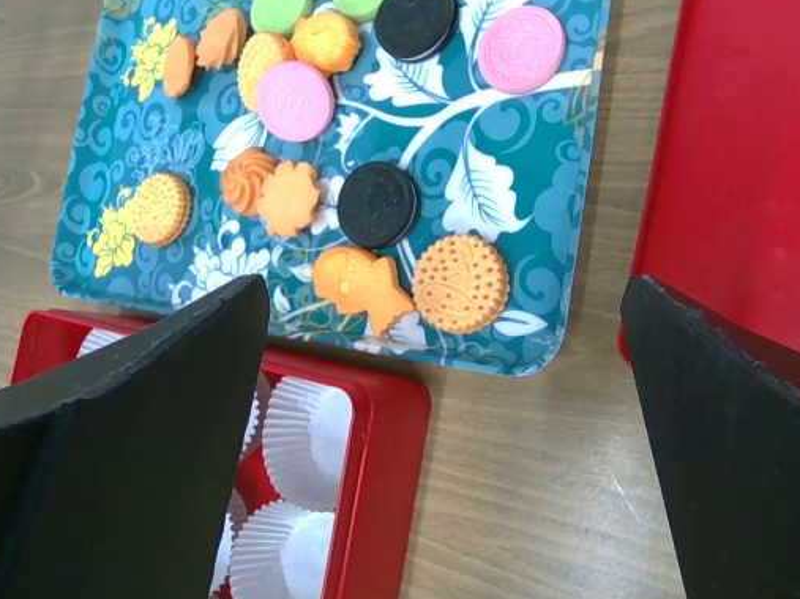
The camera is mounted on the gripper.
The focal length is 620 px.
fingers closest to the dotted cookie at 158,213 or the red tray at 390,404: red tray
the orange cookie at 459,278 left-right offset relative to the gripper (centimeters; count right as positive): +1.0
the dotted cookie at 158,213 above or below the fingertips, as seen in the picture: above
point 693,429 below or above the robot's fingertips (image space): below
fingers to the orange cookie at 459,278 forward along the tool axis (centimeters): 10.8
